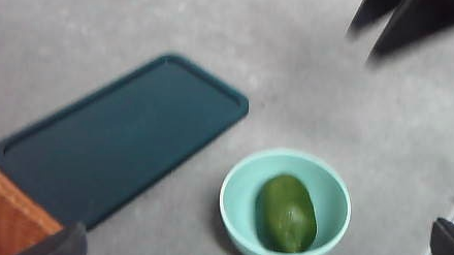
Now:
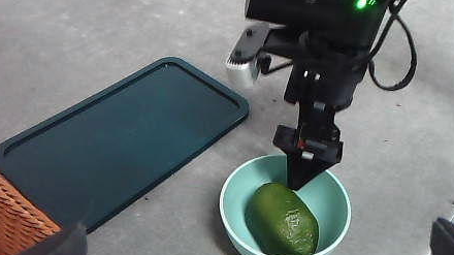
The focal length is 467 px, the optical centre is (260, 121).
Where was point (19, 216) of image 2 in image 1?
[19, 214]
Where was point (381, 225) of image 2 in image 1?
[381, 223]
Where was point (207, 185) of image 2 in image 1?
[207, 182]
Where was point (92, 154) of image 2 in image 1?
[92, 151]
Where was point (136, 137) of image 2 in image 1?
[136, 135]
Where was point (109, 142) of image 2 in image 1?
[109, 140]
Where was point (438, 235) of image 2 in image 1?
on the gripper
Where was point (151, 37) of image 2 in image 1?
[150, 34]
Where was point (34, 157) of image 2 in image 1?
[34, 155]
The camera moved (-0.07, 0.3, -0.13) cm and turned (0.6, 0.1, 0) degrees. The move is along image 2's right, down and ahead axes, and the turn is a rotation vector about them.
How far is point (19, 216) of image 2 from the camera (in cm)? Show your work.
Match in image 1: (19, 214)
Lens distortion: small
With the camera's turn undone = (19, 214) rotated by (-0.6, -0.1, 0) degrees = (17, 219)
Shift in y = 219 − 216 = 3 px, too small to triangulate
Estimated depth ≈ 40.1 cm
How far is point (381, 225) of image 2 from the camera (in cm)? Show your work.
Match in image 1: (381, 223)
Lens distortion: small
With the camera's turn undone = (381, 223) rotated by (-0.6, -0.1, 0) degrees = (380, 228)
Shift in y = 228 − 225 = 3 px, too small to triangulate
Estimated depth ≈ 49.0 cm
